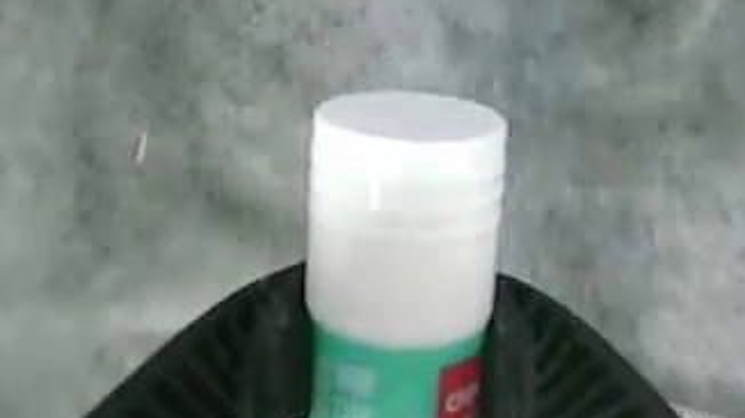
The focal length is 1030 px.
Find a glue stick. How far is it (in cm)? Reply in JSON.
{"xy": [405, 195], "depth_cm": 11.3}
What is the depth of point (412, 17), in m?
0.144
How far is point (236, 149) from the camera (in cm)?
15.3
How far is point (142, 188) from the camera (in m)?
0.156
